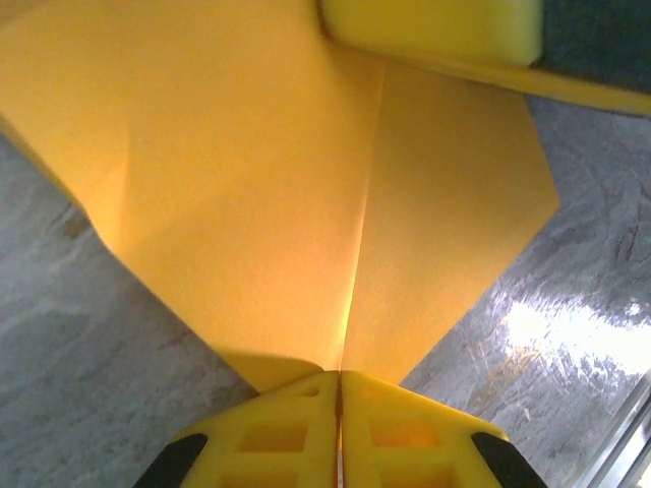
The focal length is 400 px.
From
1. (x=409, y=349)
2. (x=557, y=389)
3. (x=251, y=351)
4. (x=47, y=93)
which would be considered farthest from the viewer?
(x=557, y=389)

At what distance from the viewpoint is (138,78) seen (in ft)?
0.20

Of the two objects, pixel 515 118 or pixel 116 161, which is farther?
pixel 515 118

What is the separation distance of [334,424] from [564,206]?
106mm

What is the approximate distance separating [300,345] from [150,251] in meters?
0.04

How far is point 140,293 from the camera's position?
0.224ft

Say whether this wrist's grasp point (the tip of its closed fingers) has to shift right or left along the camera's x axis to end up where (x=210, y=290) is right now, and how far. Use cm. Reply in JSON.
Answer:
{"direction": "left", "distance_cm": 2.4}

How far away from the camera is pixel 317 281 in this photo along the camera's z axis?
86mm

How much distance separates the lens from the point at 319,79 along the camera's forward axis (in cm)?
7.8

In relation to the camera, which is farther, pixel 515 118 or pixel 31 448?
pixel 515 118

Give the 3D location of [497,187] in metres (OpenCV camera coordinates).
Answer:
(0.046, -0.016, 0.110)

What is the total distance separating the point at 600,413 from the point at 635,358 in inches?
1.23

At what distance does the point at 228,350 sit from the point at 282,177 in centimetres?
3.5

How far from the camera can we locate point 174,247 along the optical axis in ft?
0.23

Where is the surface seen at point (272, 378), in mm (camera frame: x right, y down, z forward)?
(-12, 28, 84)

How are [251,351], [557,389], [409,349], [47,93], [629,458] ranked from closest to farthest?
[47,93]
[251,351]
[409,349]
[557,389]
[629,458]

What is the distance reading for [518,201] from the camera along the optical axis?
116mm

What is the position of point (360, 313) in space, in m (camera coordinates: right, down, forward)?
(0.007, 0.016, 0.094)

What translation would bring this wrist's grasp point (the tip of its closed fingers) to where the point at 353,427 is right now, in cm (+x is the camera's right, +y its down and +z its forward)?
(0.2, -0.5, -2.8)

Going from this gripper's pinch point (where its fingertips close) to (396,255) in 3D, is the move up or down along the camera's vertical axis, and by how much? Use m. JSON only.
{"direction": "up", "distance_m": 0.032}

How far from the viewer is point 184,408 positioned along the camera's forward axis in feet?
0.25

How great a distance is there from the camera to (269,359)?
0.273 feet

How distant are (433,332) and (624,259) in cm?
10.2

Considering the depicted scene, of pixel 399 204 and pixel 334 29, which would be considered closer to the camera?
pixel 334 29

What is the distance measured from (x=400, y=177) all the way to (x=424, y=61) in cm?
3.3

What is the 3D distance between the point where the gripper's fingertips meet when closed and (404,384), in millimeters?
23

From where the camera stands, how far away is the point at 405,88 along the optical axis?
89mm
